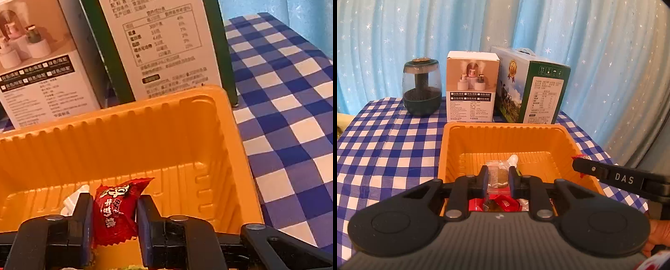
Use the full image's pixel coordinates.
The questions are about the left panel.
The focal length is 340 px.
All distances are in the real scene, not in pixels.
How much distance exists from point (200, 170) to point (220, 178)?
4.9 centimetres

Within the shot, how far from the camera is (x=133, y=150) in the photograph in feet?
1.064

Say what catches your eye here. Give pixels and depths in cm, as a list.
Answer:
- red-wrapped candy (116, 207): 13.2 cm

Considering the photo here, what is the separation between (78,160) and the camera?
1.083 feet

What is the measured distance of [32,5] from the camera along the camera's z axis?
0.365 meters

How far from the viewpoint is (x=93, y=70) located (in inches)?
17.51

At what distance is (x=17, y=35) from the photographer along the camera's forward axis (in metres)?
0.384

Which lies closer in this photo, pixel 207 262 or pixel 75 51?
pixel 207 262

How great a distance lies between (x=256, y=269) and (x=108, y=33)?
28.3cm

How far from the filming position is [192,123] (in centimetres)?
31.0

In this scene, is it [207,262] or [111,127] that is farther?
[111,127]

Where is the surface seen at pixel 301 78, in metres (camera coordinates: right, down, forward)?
(0.166, -0.066, 0.402)

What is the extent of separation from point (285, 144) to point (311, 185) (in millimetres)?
56

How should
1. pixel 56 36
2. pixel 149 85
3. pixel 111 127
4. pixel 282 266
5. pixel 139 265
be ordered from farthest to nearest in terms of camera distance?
pixel 56 36
pixel 149 85
pixel 111 127
pixel 139 265
pixel 282 266

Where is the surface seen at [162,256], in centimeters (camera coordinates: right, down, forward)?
(0.0, 3.4, 9.3)

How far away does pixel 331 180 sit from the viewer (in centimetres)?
27.9

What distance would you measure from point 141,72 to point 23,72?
0.171 m

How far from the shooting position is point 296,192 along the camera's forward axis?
0.281m
